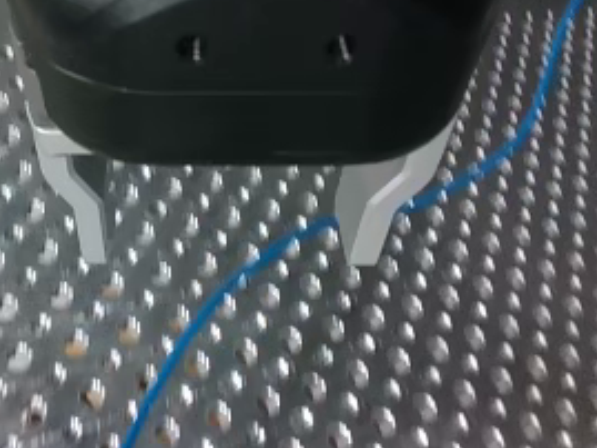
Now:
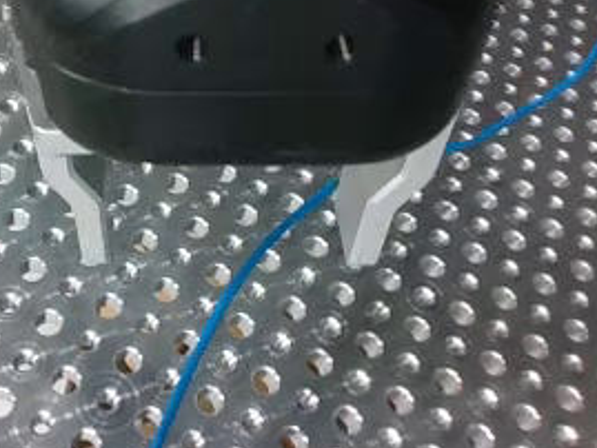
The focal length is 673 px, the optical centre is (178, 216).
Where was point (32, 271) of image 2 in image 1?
[6, 309]
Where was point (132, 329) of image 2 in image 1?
[97, 366]
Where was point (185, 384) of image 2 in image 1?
[145, 419]
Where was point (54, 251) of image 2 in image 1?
[27, 291]
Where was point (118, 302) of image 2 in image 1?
[86, 341]
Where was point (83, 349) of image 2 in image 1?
[51, 383]
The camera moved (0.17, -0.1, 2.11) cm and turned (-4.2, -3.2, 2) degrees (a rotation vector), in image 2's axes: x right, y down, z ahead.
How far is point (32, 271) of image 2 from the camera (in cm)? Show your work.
In image 1: (6, 309)
Lens distortion: small
Without the rotation = (6, 309) rotated by (4.2, 3.2, -2) degrees = (49, 263)
Parallax in x = 49 - 32 = 17 px
Pixels from centre = 49 - 178 = -129 px
Depth = (focal length · move right - pixels from centre · move ahead) / parallax = (673 · 0.17 - (-129) · 2.11) / 17 = (114.41 - (-272.19)) / 17 = 386.6 / 17 = 22.7 cm
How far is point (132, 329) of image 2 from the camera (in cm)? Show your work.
In image 1: (97, 366)
Lens distortion: small
Without the rotation = (97, 366) rotated by (4.2, 3.2, -2) degrees = (140, 316)
Parallax in y = 316 - 329 = -13 px
Pixels from centre = 316 - 216 = 100 px
Depth = (focal length · move down - pixels from centre · move ahead) / parallax = (673 · (-0.1) - 100 · 2.11) / (-13) = (-67.3 - 211) / (-13) = -278.3 / (-13) = 21.4 cm
